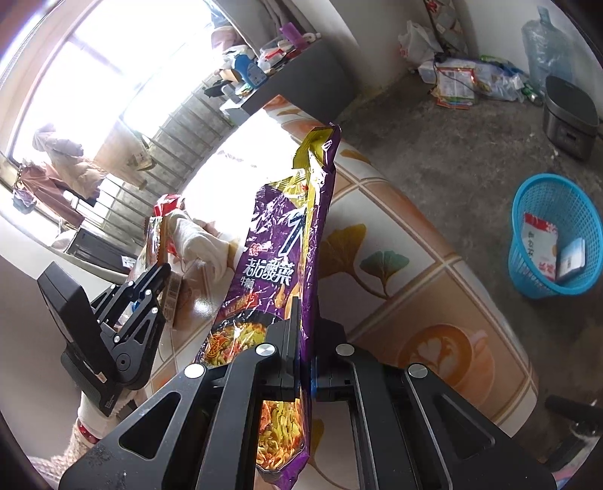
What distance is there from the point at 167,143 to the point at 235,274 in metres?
2.300

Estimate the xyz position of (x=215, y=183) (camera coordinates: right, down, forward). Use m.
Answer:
(-0.158, -0.108, 0.357)

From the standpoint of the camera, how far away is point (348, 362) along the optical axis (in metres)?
0.073

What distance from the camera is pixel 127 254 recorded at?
151.5 centimetres

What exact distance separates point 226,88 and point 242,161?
80.5cm

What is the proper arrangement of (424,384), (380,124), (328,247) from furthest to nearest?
(380,124), (328,247), (424,384)

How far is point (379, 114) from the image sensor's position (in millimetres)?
915

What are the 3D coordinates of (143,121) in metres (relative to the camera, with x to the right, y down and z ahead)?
(-1.557, -1.181, 1.511)

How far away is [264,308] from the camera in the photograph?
167 mm

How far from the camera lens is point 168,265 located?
0.242m

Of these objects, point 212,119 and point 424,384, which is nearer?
point 424,384

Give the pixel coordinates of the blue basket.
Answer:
[528, 279]

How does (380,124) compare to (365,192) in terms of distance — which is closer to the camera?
(365,192)

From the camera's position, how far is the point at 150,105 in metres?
1.451

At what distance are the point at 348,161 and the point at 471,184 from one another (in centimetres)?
59.6

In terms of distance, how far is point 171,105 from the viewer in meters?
1.573

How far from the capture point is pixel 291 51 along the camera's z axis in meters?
0.792

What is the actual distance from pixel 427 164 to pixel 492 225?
312 mm
